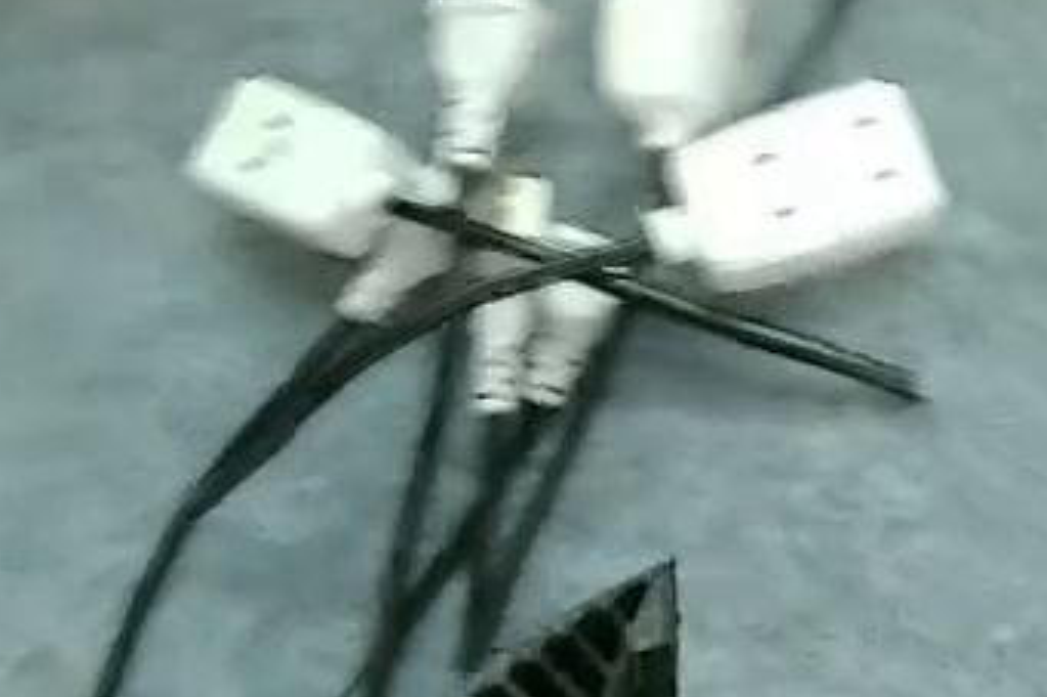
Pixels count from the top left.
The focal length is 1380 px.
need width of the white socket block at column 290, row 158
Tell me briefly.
roughly 3.0 centimeters
